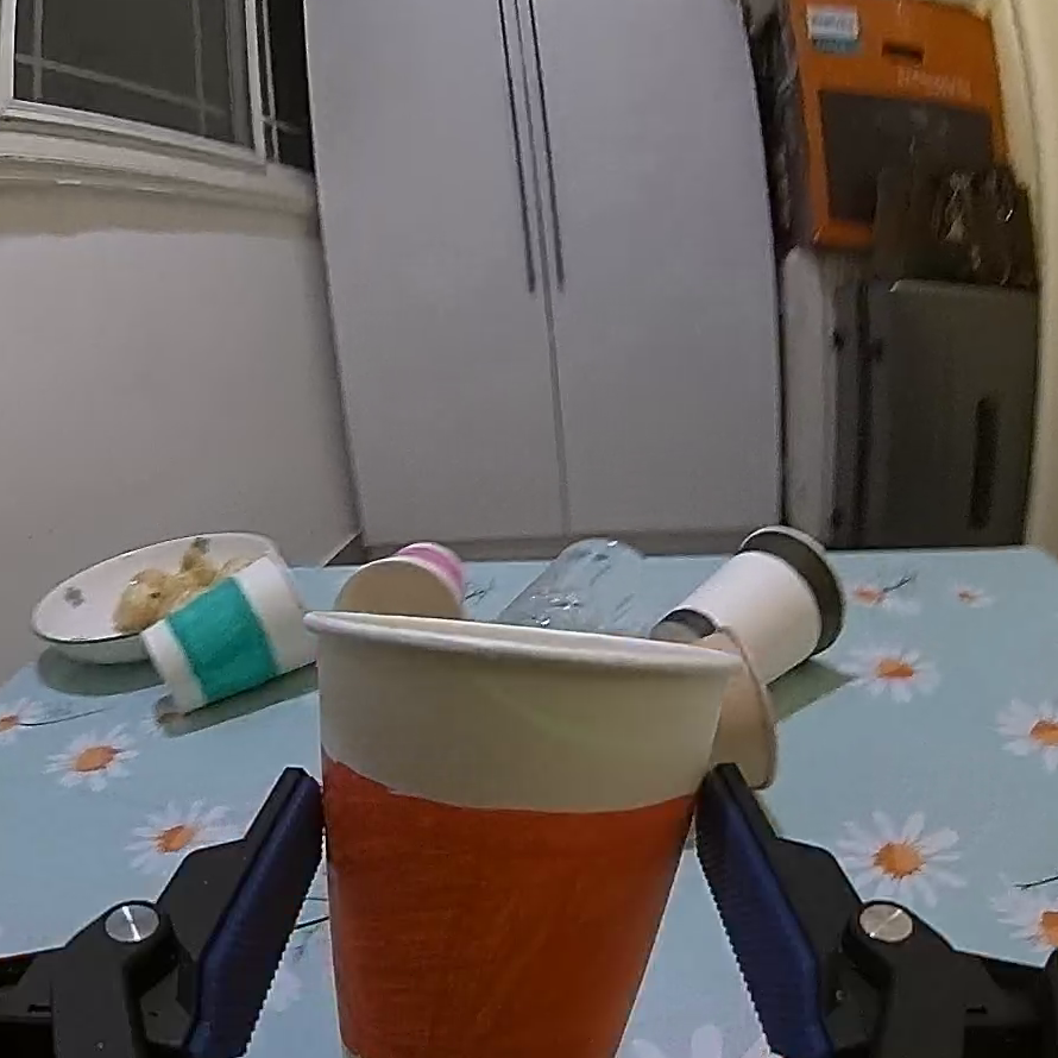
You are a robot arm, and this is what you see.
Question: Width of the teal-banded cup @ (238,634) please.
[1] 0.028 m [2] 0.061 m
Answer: [2] 0.061 m

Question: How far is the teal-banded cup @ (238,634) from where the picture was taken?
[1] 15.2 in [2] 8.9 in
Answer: [1] 15.2 in

